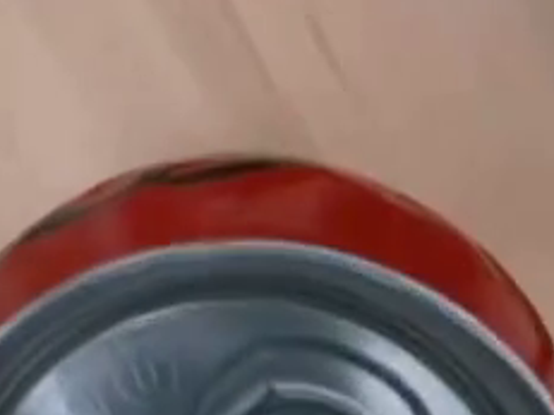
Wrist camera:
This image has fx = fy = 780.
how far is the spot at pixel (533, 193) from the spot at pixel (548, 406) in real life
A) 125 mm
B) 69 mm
A)

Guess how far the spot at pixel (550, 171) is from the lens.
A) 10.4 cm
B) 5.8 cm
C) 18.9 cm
C)

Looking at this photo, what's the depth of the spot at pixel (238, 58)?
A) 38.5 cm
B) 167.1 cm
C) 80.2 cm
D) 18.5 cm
D)

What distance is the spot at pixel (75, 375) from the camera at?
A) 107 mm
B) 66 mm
B)

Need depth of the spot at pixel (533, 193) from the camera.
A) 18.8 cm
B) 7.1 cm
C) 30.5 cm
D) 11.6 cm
A)

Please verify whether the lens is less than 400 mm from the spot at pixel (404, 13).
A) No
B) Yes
B)

